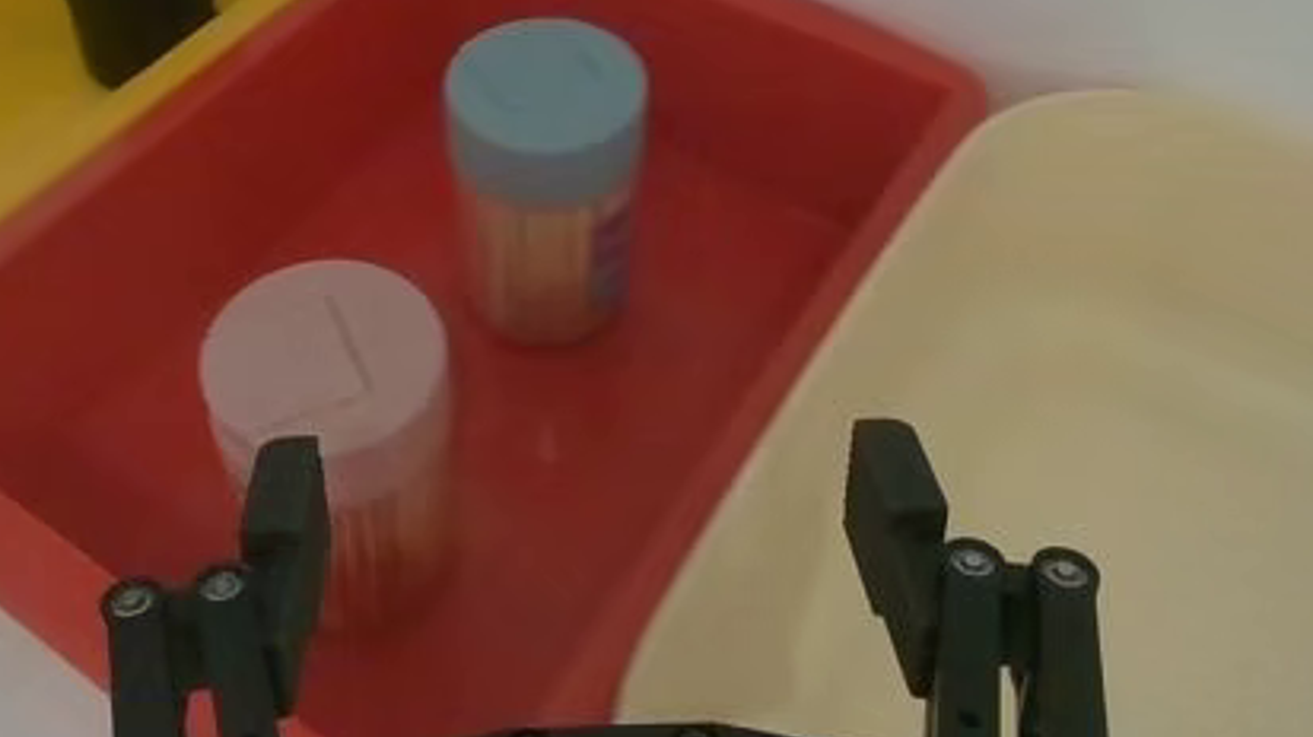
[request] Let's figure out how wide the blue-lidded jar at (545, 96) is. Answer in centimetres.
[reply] 4.3 cm
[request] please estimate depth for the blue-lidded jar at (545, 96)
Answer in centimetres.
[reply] 30.6 cm
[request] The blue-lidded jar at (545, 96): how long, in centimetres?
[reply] 8.8 cm
